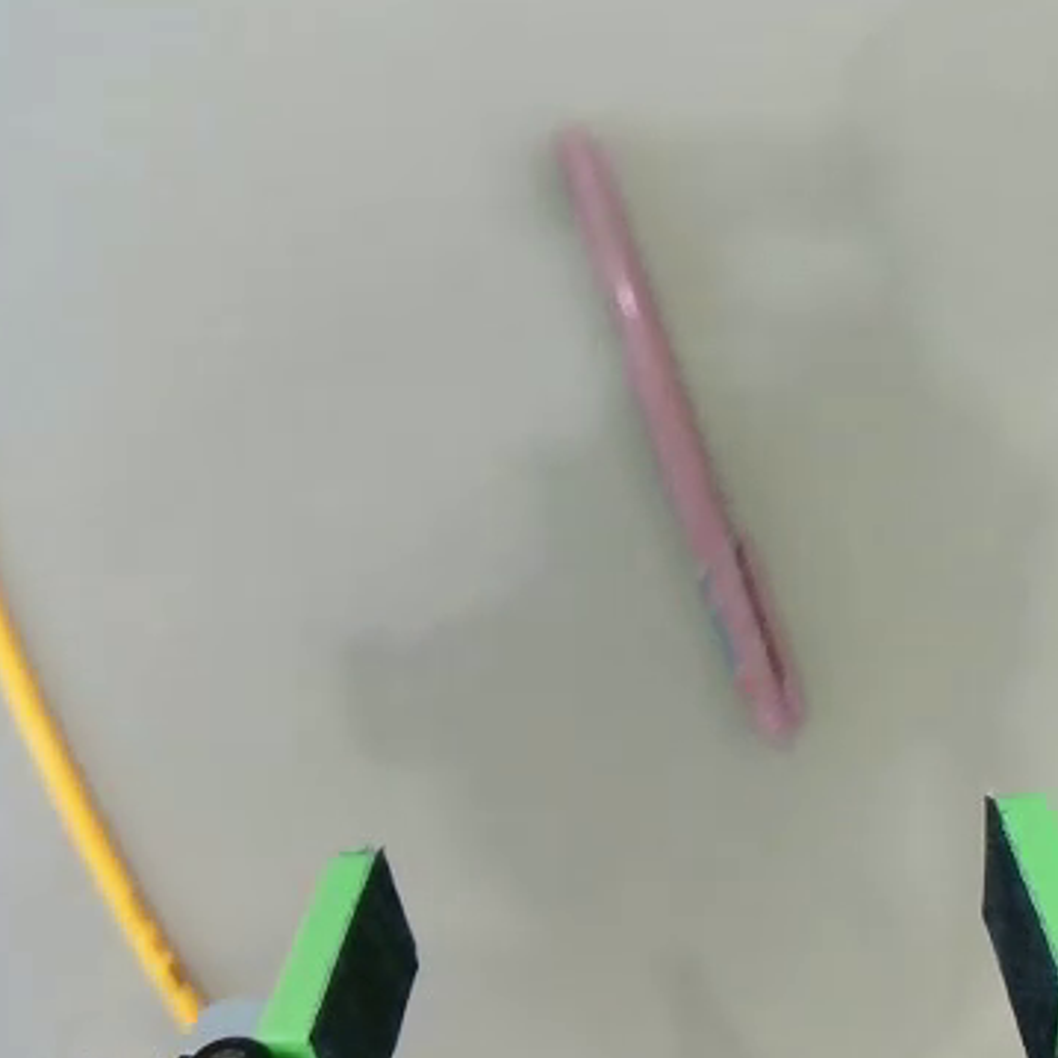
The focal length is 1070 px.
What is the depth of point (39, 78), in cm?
21.5
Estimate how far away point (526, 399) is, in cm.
23.1
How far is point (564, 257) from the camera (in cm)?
22.6
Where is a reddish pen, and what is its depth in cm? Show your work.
Location: (732, 573)
Opposite edges: (570, 129), (786, 738)
Apparent size = sqrt((786 - 570)**2 + (738 - 129)**2) = 646 px
Physical size ~ 14.5 cm
Distance from the camera = focal length * physical size / apparent size = 1070 * 14.5 / 646 = 24.0 cm
